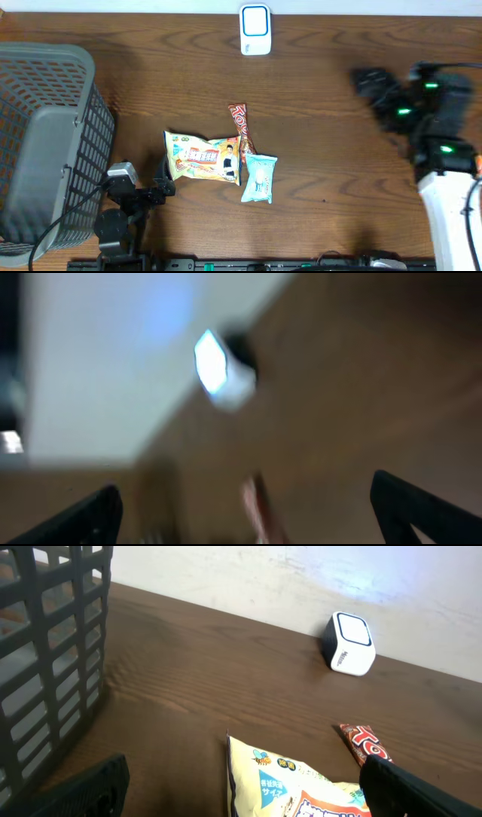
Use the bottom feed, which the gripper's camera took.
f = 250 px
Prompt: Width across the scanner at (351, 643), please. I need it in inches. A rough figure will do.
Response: 5

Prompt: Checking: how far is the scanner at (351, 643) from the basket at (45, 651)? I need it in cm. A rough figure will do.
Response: 47

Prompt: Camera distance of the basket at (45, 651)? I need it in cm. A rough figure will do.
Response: 14

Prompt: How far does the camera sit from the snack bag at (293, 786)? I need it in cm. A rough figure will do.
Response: 21

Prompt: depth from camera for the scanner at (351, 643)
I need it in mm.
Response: 474

